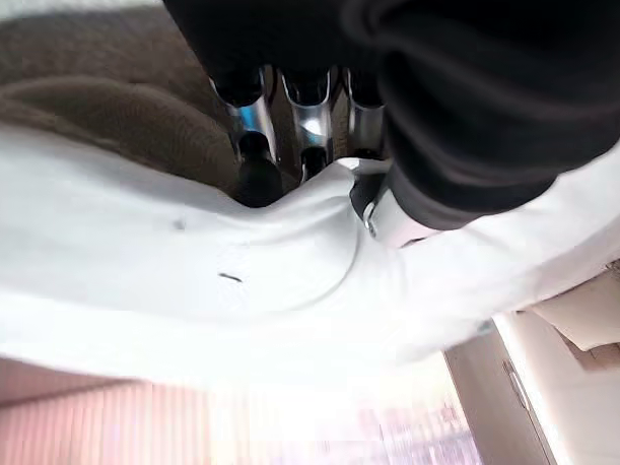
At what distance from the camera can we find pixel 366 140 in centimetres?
13.7

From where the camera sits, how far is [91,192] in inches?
5.39

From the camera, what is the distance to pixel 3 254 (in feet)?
0.49

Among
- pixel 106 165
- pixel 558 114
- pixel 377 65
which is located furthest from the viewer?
pixel 106 165

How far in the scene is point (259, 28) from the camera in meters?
0.07

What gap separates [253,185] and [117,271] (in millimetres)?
89

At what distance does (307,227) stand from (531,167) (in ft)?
0.32

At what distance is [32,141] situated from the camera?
13.3 centimetres

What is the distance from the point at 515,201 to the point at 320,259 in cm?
10.0

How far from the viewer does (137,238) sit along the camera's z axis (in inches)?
5.96

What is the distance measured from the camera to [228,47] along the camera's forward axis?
0.272 ft

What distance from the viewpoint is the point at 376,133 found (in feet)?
0.44

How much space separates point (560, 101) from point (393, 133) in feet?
0.10

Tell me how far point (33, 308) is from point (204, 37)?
186mm

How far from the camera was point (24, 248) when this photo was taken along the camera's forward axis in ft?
0.50

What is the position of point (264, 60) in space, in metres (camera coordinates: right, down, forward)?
(-0.012, -0.044, 0.085)

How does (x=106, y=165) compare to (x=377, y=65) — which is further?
(x=106, y=165)

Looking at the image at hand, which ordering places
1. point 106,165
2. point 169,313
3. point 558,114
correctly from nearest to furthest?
point 558,114 < point 106,165 < point 169,313

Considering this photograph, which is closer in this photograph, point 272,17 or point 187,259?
point 272,17

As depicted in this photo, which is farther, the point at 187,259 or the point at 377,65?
the point at 187,259

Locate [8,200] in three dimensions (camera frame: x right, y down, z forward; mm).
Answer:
(-127, -13, 139)

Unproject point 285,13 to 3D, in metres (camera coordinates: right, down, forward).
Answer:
(-0.005, -0.045, 0.068)

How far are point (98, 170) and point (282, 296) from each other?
102 mm
